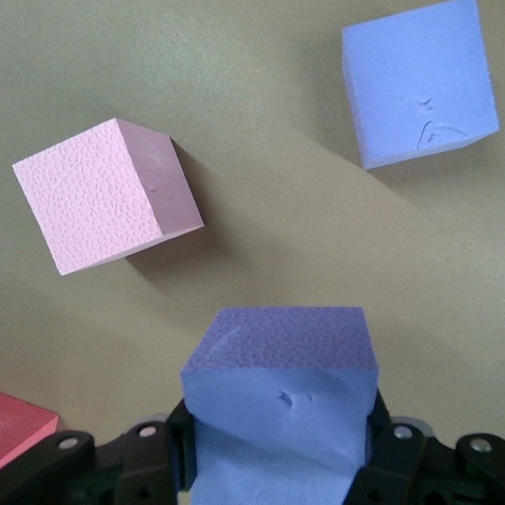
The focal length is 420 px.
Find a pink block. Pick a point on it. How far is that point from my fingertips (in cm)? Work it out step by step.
Where the fingertips would meet: at (286, 409), depth ≈ 16.4 cm
Pink block: at (107, 192), depth ≈ 20.2 cm
Forward = object depth − fingertip depth = 20.2 − 16.4 = 3.8 cm
Right of the fingertips ≈ -9.0 cm
Down from the fingertips ≈ -9.1 cm
Straight-line distance = √(forward² + right² + down²) = √(3.8² + (-9.0)² + (-9.1)²) = 13.4 cm
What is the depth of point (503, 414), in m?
0.264
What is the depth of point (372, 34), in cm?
18.6
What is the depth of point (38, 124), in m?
0.266
